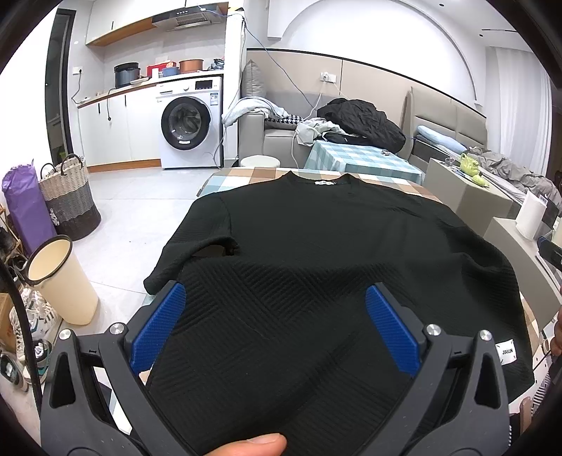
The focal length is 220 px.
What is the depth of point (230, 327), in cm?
23.9
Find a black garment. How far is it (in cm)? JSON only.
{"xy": [355, 116], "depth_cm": 168.3}
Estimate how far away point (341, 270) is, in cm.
31.3
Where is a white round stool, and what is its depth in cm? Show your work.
Position in the image: (254, 160)
Opposite edges: (240, 161), (279, 161)
Apparent span = 279 - 240 = 39 px
Real span ≈ 30.9 cm
Distance from the camera = focal length · real span / apparent span = 220 · 30.9 / 39 = 174.3 cm
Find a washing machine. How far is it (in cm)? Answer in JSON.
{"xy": [188, 105], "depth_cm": 166.7}
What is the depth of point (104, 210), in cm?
135.4
